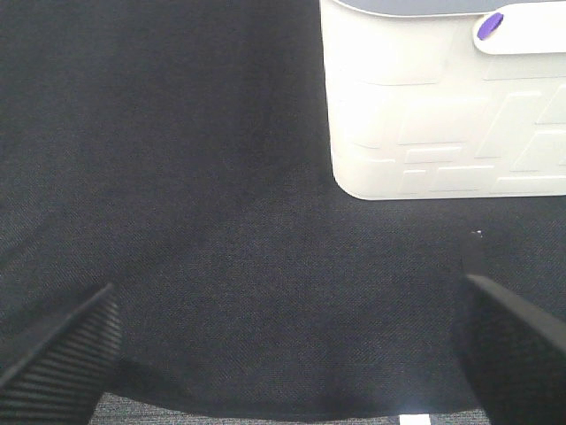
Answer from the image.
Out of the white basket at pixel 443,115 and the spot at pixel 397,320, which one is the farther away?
The spot at pixel 397,320.
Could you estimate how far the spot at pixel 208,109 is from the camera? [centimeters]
Around 45cm.
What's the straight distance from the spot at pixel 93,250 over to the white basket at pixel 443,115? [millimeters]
Around 286mm.
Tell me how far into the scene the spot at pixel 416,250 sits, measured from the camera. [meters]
Around 0.35m.
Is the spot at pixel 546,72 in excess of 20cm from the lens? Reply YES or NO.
YES.
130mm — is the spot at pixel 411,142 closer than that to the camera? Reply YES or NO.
NO.
